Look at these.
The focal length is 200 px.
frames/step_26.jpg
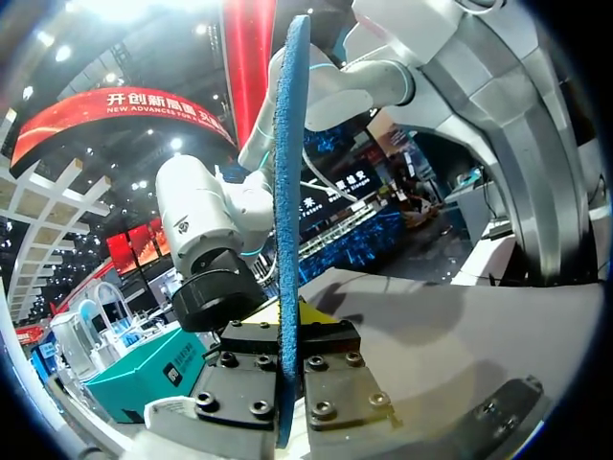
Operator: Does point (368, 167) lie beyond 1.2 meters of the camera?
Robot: Yes.
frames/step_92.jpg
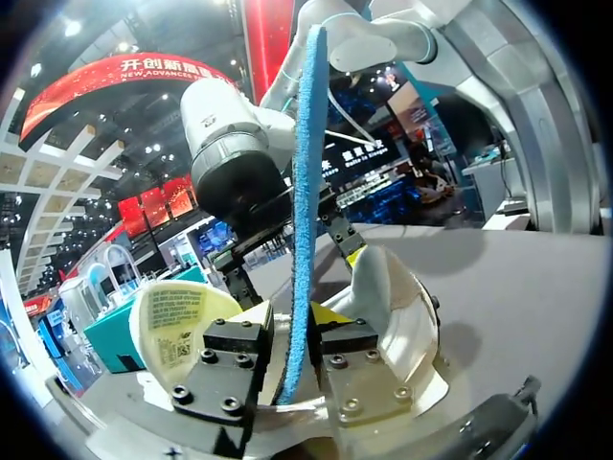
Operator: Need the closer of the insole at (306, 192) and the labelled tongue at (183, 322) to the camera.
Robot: The insole.
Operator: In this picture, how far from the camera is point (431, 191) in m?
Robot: 2.87 meters.
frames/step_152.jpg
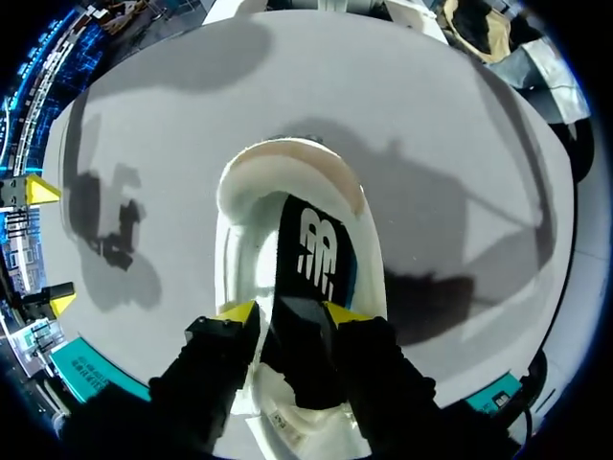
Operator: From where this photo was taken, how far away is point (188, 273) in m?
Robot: 0.18 meters.
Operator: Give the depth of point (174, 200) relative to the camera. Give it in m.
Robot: 0.18 meters.
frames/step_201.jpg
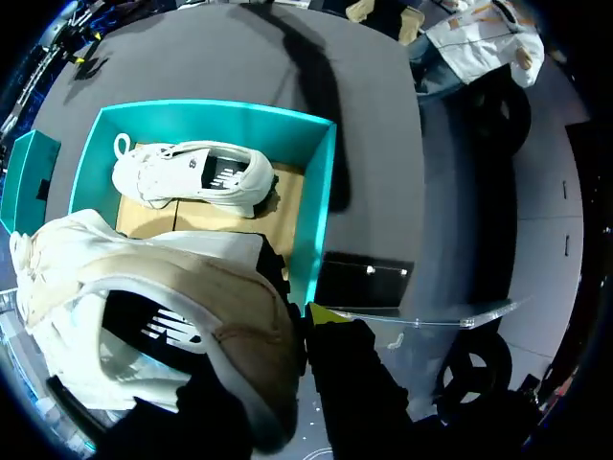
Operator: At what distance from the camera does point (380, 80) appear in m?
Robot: 0.40 meters.
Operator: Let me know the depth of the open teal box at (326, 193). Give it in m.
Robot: 0.21 meters.
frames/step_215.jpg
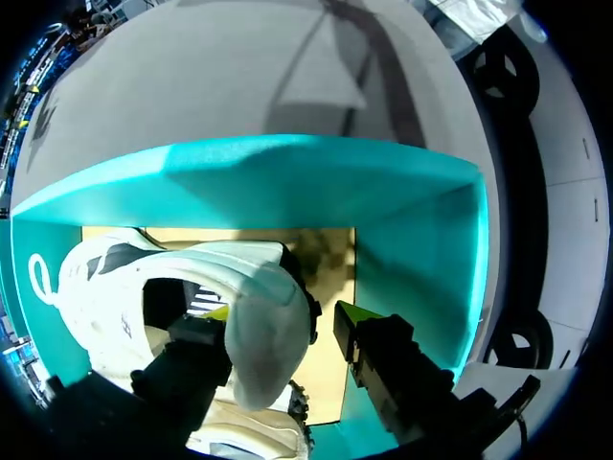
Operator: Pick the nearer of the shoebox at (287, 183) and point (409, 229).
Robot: The shoebox at (287, 183).
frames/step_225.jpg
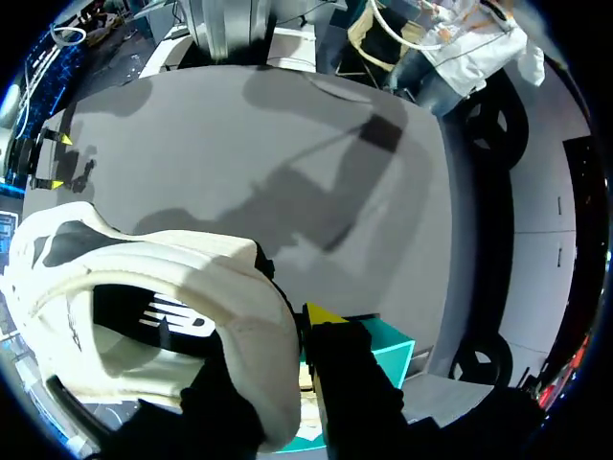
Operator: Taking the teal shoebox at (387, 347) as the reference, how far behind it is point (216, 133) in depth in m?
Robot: 0.09 meters.
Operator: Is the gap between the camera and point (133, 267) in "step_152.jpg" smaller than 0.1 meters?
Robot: No.
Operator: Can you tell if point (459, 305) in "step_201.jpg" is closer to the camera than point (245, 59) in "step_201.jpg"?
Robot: No.
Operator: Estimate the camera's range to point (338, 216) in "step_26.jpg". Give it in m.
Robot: 2.55 meters.
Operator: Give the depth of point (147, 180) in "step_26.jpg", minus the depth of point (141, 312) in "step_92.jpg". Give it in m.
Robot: 4.18 meters.
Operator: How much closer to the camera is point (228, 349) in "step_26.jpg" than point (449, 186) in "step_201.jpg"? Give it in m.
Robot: 1.20 meters.
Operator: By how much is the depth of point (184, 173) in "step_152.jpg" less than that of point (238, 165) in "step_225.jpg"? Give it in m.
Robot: 0.21 meters.
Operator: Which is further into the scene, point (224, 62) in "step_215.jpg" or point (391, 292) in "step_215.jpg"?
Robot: Point (224, 62) in "step_215.jpg".
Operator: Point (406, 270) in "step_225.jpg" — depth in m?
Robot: 0.45 meters.
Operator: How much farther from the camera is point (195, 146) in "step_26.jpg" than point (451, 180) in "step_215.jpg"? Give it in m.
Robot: 4.48 meters.
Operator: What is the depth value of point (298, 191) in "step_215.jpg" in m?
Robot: 0.07 meters.
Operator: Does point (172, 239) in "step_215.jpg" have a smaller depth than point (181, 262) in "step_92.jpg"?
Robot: Yes.
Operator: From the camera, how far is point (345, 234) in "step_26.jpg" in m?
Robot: 2.55 meters.
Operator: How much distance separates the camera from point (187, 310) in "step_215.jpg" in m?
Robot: 0.13 meters.
